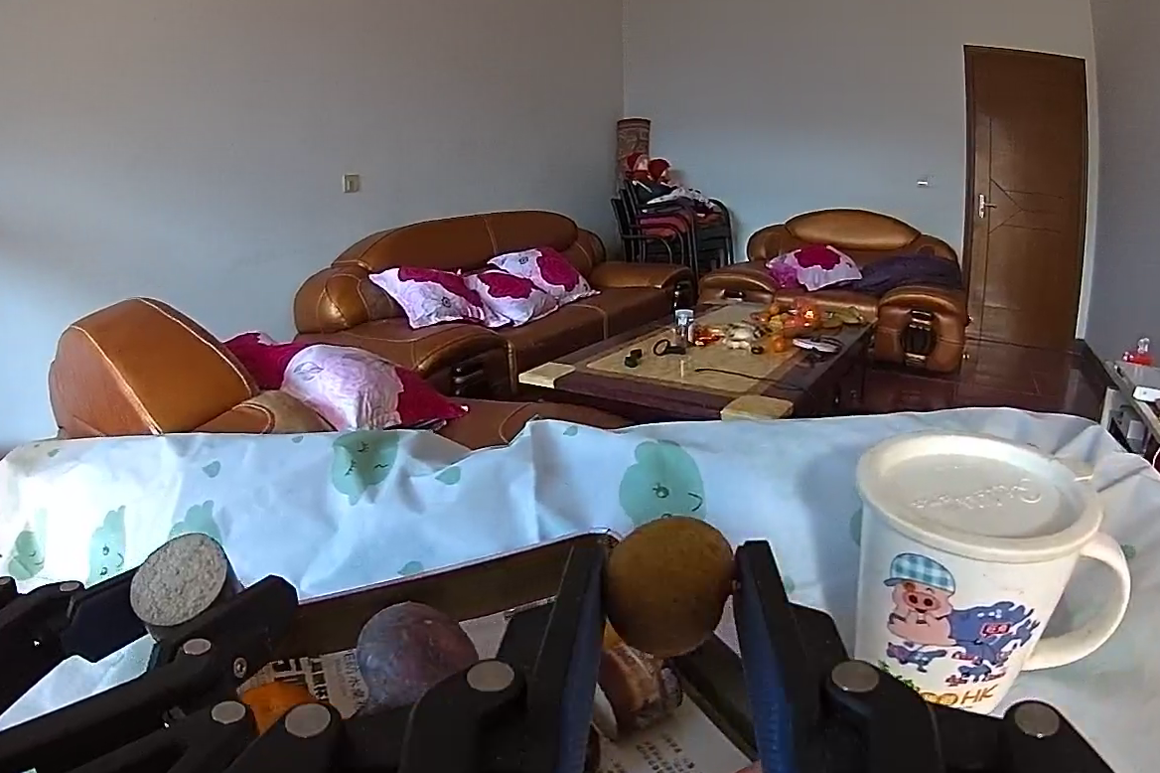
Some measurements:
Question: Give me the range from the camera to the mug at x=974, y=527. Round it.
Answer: Roughly 19 centimeters.

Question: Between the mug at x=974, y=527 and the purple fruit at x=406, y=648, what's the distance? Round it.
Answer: Roughly 21 centimeters.

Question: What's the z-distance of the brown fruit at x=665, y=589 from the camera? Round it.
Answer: Roughly 11 centimeters.

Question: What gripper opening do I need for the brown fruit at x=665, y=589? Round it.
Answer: Roughly 2 centimeters.

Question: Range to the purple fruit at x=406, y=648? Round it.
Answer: Roughly 19 centimeters.

